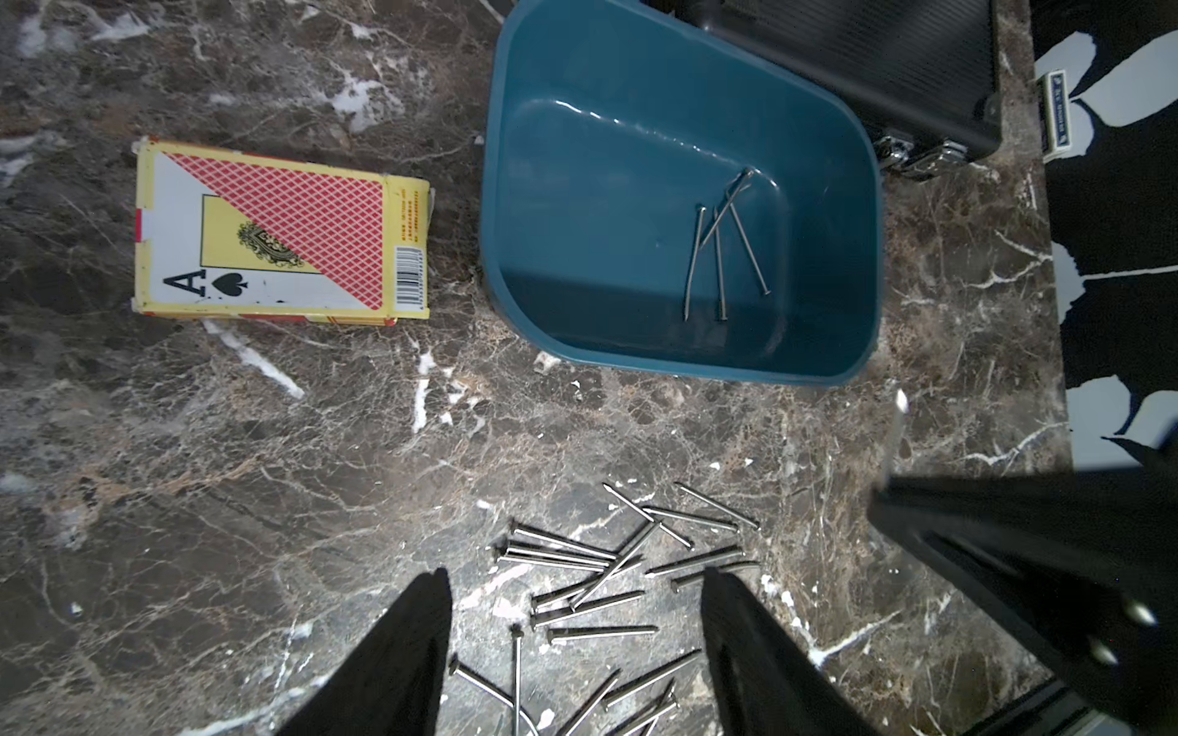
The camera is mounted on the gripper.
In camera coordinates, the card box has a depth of 0.180 meters.
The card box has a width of 0.065 meters.
